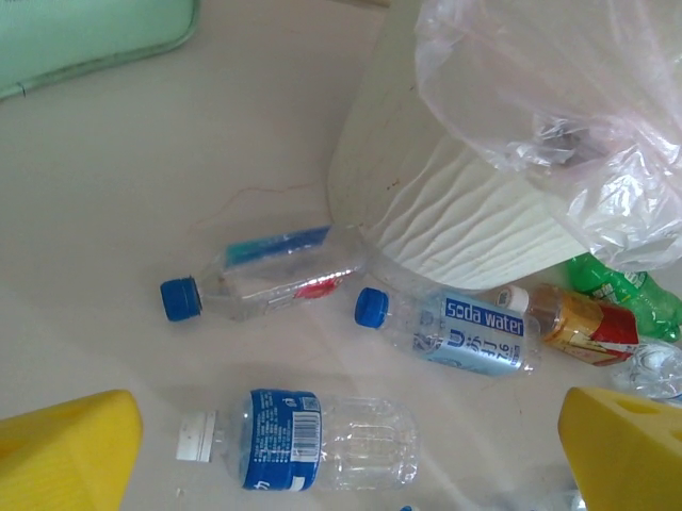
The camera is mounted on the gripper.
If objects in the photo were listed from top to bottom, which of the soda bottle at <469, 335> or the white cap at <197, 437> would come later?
the white cap
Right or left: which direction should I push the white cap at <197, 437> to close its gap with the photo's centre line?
right
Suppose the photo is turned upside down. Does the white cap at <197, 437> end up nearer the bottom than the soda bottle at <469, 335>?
no
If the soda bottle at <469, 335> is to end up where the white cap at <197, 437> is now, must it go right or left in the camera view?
left
